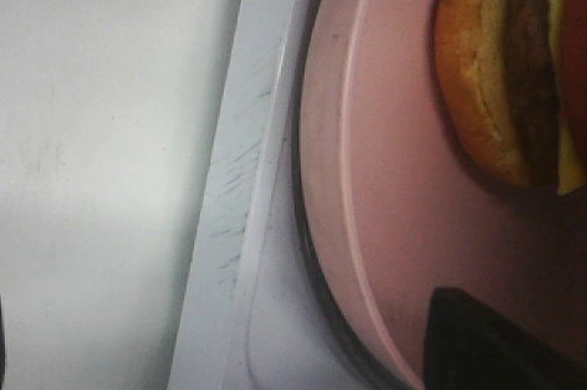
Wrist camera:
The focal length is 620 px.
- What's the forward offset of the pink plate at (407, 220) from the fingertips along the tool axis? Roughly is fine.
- 10 cm.
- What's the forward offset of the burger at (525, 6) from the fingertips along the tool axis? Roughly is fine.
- 9 cm.
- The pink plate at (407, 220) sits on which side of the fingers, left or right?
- Right.
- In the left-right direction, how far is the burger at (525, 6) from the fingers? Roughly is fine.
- Just about 10 cm right.
